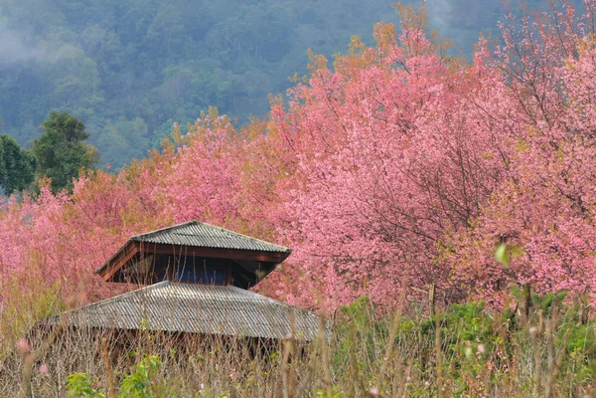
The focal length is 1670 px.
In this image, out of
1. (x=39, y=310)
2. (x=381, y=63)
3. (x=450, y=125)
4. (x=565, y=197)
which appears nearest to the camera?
(x=39, y=310)

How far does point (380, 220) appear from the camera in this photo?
3528cm

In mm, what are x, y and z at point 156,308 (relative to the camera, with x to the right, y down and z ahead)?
(-2441, 1892, 28844)

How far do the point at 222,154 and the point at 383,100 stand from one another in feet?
42.4

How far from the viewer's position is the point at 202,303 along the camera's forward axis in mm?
30062

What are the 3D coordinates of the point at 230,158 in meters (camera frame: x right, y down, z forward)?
(-2.32, -1.39, 57.91)

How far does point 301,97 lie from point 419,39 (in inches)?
198

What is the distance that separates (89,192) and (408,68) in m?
23.2

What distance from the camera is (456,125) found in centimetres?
3606

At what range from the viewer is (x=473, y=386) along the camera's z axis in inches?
575

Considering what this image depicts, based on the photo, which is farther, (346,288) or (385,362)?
(346,288)

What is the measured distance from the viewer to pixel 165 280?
111ft

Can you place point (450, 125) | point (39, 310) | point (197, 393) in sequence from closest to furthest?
point (197, 393) → point (39, 310) → point (450, 125)

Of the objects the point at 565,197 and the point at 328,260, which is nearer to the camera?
the point at 565,197

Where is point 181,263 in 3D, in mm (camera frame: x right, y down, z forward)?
(-2398, 1317, 34375)

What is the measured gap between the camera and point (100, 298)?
44719 mm

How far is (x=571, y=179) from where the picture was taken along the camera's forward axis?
29281mm

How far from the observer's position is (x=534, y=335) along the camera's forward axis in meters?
7.08

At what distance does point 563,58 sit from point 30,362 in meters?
29.3

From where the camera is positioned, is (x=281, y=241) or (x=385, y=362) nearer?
(x=385, y=362)

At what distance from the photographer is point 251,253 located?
34.4 meters

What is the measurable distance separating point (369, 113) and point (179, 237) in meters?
8.39

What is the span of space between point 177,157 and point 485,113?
37314mm
